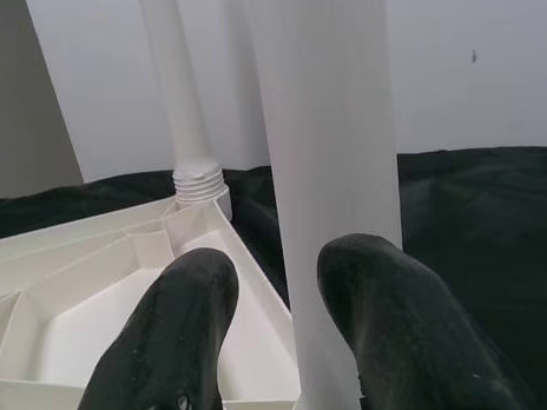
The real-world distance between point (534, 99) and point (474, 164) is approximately 0.083 metres.
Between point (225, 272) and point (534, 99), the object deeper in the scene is point (534, 99).
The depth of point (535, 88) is 0.494 metres.
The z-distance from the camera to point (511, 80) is 0.497 metres.
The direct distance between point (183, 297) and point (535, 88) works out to 0.519 metres.
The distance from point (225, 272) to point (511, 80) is 0.494 metres.
